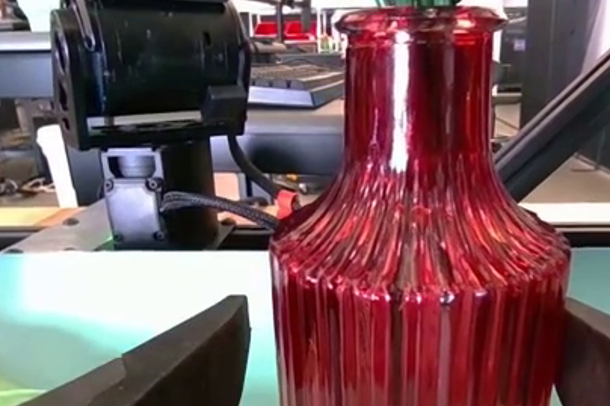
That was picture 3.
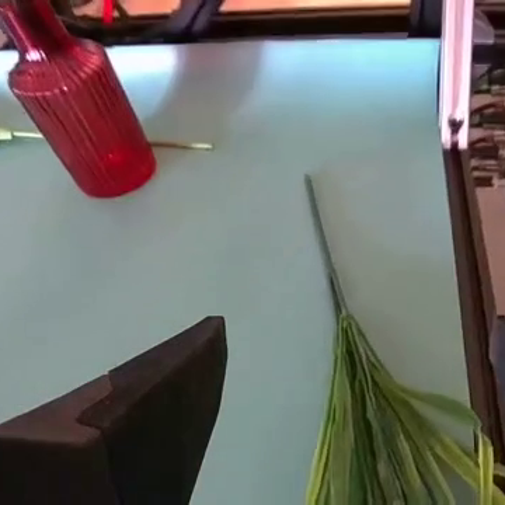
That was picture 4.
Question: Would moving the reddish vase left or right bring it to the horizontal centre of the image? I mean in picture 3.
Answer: left

